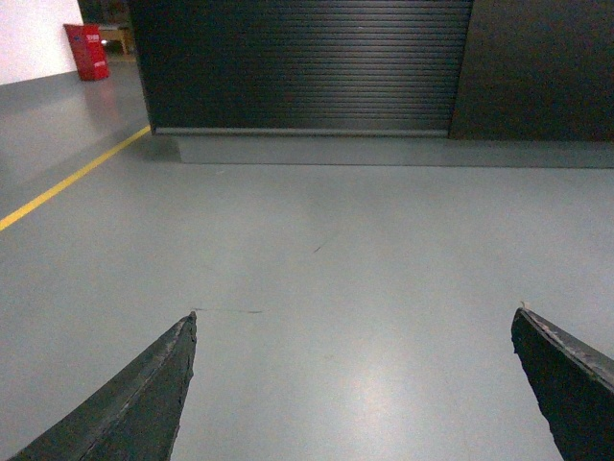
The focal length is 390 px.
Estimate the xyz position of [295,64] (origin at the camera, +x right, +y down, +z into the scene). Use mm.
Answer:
(-80, -722, 1596)

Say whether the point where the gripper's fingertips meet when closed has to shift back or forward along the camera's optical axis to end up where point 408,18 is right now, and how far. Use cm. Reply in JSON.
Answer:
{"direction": "forward", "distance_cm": 138.1}

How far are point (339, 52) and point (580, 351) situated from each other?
1.675m

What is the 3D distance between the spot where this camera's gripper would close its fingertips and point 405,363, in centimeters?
78.3

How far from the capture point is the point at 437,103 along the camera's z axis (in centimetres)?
163.4

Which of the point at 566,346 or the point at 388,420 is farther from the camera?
the point at 388,420

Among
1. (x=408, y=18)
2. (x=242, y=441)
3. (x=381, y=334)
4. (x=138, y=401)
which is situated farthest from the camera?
(x=408, y=18)

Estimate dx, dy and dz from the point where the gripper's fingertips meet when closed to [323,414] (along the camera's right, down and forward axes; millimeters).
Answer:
(9, 311, 627)

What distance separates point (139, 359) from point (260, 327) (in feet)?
2.812

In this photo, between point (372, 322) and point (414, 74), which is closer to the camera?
point (372, 322)

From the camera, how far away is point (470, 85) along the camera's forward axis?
1.564 meters

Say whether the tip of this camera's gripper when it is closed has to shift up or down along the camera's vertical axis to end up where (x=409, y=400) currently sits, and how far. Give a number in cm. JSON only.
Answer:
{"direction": "down", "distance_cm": 29.4}

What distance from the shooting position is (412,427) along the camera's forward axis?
0.703m

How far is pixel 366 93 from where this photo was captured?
1.633 meters

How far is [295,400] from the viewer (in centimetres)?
75.1

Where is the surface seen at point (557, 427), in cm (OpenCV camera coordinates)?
(5.2, 4.0, 8.2)

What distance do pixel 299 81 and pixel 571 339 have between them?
66.94 inches

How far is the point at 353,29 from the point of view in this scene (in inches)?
59.55

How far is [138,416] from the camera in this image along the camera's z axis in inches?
2.84

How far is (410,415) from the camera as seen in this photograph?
724mm

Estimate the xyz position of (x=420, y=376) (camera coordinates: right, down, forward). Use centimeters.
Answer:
(22.0, 28.5, 79.5)

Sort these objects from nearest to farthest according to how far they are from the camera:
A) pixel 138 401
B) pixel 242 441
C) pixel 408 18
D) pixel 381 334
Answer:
pixel 138 401 → pixel 242 441 → pixel 381 334 → pixel 408 18

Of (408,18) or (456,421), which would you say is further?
(408,18)

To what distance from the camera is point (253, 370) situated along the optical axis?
0.812 metres

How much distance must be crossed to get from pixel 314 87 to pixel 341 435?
138.2 centimetres

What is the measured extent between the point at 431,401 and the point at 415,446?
9.8 centimetres
